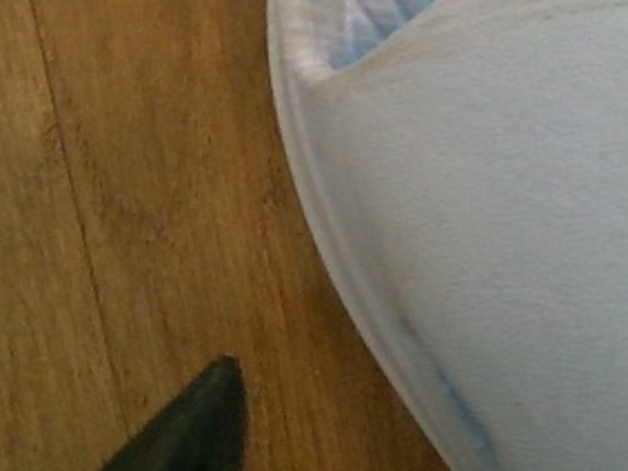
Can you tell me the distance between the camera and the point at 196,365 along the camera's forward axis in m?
0.14

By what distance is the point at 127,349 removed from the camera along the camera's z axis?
5.86 inches

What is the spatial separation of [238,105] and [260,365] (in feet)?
0.13

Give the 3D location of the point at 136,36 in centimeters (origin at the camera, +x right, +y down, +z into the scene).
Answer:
(-2.9, -3.3, 14.8)

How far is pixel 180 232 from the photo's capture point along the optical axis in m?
0.15

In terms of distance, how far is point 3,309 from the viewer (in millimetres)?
158

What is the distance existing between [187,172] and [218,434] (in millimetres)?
63

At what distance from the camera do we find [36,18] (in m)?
0.16

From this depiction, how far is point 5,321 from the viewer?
15.8 centimetres

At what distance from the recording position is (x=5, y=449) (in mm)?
158

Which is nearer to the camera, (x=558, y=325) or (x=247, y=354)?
(x=558, y=325)

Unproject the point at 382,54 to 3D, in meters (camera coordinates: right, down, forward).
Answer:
(0.007, -0.019, 0.090)

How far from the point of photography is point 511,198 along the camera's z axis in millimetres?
78

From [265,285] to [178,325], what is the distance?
17 mm

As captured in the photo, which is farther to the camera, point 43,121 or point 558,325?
point 43,121

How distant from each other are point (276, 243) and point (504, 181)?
0.07 metres

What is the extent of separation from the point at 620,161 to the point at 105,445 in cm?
10.6

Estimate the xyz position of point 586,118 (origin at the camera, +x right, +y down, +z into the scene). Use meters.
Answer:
(0.023, -0.010, 0.074)

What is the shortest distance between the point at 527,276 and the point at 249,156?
7.2cm

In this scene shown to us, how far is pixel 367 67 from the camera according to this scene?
93 millimetres
